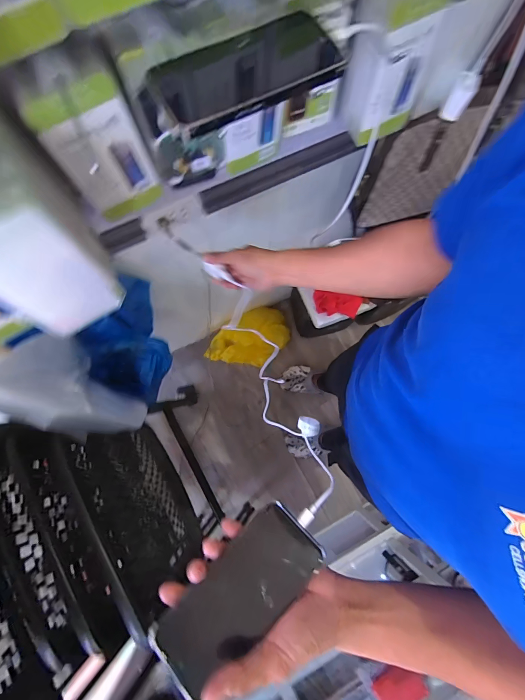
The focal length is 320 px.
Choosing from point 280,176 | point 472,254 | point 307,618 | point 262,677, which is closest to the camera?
point 472,254

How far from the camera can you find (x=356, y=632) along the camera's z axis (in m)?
0.296

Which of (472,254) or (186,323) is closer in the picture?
(472,254)

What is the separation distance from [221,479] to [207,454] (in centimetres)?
11.6

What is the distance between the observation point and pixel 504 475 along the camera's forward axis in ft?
0.565

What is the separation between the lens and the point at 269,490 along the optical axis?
1.273 metres

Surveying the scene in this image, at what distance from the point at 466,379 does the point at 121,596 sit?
63.4cm

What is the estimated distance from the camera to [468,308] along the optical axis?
0.193m

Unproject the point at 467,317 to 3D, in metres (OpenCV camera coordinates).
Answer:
(0.124, -0.020, 0.193)

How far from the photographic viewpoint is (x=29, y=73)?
285mm

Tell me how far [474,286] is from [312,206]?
0.738 m

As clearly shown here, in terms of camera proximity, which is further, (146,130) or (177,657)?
(146,130)

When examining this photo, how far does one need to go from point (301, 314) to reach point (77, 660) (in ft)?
3.764

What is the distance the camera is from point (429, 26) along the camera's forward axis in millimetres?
367

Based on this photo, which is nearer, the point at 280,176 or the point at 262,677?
the point at 262,677

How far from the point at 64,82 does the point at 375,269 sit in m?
0.387

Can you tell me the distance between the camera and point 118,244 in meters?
0.595

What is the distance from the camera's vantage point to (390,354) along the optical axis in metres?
0.313

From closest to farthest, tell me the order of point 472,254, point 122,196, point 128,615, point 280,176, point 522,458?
point 522,458 < point 472,254 < point 122,196 < point 128,615 < point 280,176

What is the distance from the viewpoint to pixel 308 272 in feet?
1.662

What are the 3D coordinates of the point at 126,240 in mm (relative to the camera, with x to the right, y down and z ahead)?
(-255, -205, 599)

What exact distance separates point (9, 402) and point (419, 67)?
0.735 meters

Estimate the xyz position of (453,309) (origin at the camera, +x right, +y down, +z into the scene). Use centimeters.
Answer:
(12.1, -2.6, 20.3)
